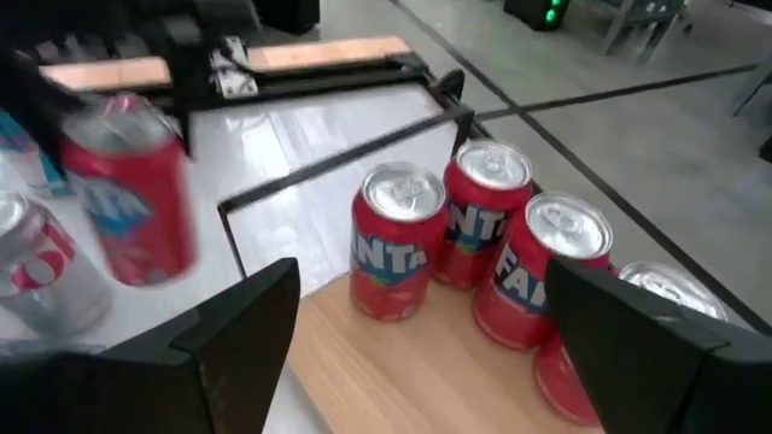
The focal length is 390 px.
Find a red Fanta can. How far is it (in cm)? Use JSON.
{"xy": [398, 206], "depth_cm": 24.6}
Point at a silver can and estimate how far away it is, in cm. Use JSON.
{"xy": [660, 279], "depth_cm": 22.0}
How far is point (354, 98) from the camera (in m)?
0.64
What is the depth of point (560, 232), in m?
0.24
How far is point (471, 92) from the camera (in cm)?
250.6
